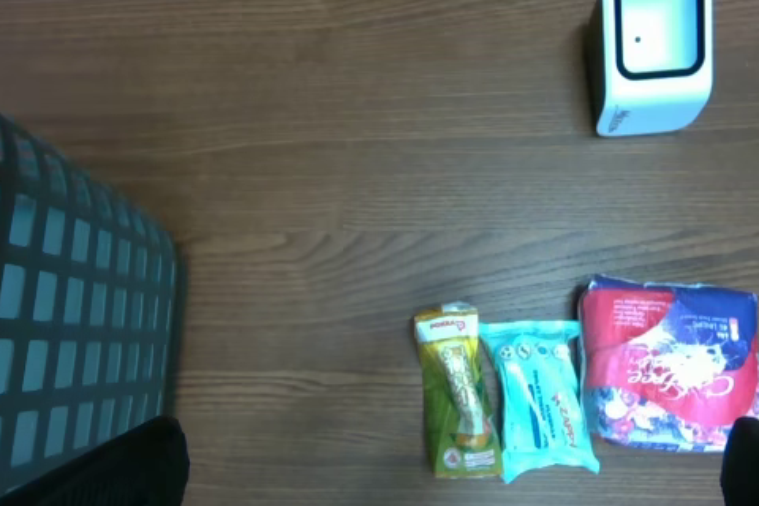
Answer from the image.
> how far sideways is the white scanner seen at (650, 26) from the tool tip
To line the gripper up with the white scanner seen at (650, 26), it needs to move 0.166 metres to the right.
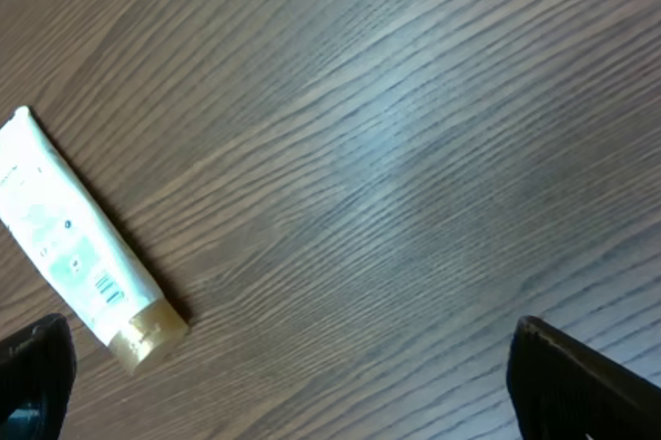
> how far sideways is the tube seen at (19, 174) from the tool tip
To line the gripper up with the tube seen at (19, 174), it needs to move 0.201 metres to the left.
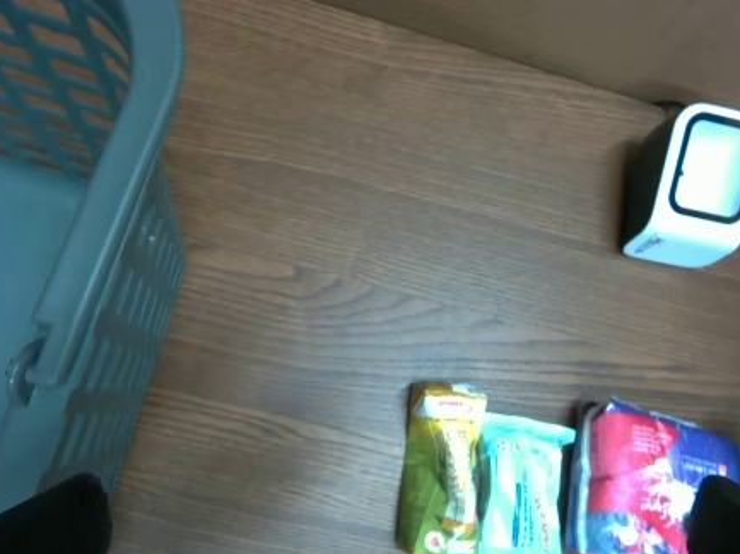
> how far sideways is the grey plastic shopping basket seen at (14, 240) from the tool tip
To line the gripper up with the grey plastic shopping basket seen at (14, 240), it needs to move 0.290 metres to the left.
